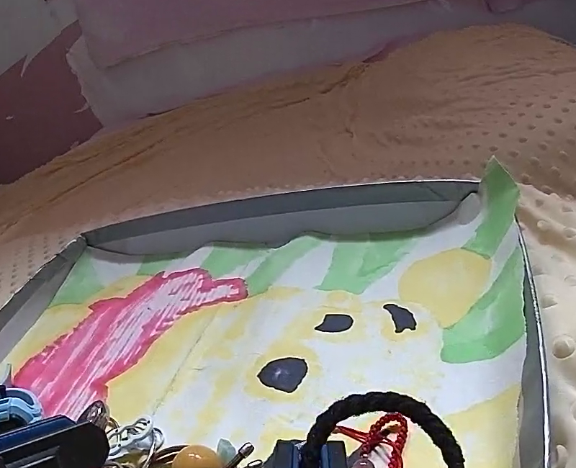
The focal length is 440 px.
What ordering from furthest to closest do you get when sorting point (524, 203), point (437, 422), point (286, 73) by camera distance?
point (286, 73)
point (524, 203)
point (437, 422)

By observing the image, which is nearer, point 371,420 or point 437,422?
point 437,422

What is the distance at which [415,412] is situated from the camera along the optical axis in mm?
117

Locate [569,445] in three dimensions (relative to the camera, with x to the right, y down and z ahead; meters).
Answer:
(0.095, 0.065, 0.114)

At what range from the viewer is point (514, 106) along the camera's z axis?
42.1cm

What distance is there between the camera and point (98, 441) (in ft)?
0.43

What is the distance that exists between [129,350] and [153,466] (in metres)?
0.10

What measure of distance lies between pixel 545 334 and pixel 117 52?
116.2cm

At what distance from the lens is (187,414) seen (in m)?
0.18

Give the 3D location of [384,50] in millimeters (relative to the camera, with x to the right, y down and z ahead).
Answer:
(202, -416, 906)

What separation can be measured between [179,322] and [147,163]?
0.66m

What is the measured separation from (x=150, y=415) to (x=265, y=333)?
2.73 inches

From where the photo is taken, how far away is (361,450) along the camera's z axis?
13.8cm

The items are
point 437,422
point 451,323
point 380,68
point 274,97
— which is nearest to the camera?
point 437,422

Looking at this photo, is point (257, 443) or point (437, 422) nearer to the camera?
point (437, 422)

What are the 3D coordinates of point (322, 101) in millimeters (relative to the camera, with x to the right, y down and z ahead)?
(63, -261, 833)

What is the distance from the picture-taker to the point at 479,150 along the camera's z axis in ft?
1.29

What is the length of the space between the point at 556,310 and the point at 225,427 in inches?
5.78

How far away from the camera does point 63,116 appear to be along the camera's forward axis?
1.18 meters

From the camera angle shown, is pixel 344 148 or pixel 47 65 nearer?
pixel 344 148

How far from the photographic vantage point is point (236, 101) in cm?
96.0

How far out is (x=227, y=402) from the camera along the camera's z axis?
17.9 cm

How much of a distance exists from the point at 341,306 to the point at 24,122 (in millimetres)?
1375
